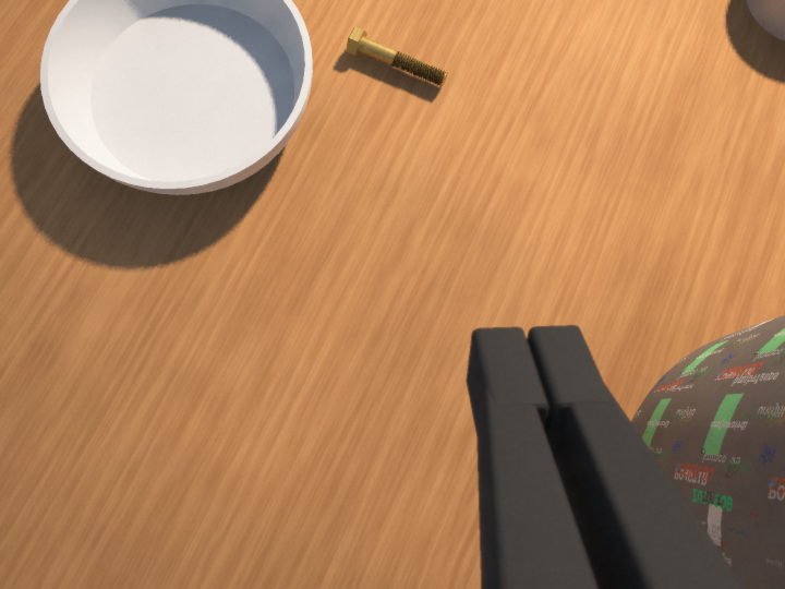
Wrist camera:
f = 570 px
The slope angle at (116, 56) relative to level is 0 degrees.
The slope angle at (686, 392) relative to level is 87 degrees.
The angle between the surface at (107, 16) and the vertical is 23 degrees.
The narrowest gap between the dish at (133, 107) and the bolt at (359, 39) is 2.3cm.
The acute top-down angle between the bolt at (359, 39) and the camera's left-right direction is 24 degrees.
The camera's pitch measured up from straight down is 12 degrees.
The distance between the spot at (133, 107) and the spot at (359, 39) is 11.4cm.
